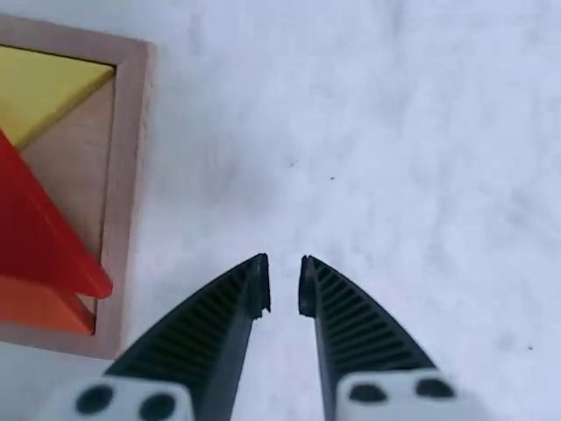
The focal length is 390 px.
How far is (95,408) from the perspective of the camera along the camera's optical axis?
7.1 centimetres

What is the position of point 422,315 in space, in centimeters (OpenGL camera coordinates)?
(5.4, -4.2, -15.9)

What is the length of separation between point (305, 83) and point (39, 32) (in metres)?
0.091

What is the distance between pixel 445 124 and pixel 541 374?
4.43 inches

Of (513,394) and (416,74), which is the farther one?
(513,394)

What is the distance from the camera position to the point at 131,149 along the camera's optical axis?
14.0 cm

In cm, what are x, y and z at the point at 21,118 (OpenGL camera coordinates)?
(-9.3, 3.2, -13.8)

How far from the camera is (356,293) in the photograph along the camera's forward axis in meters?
0.109

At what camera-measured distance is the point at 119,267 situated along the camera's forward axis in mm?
150

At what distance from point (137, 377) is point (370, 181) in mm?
102

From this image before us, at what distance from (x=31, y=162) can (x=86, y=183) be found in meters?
0.021

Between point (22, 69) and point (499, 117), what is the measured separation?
0.167m

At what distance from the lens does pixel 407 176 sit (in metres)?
0.148

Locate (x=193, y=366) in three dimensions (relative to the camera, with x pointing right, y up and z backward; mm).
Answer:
(-20, -33, -85)

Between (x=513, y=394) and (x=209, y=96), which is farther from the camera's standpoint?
(x=513, y=394)

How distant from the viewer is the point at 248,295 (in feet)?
0.368

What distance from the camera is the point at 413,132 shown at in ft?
0.472

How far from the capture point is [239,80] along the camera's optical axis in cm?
14.1

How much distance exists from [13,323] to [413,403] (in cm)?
15.5

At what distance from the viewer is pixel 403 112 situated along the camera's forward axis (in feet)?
0.467

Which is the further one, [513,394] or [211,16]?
[513,394]
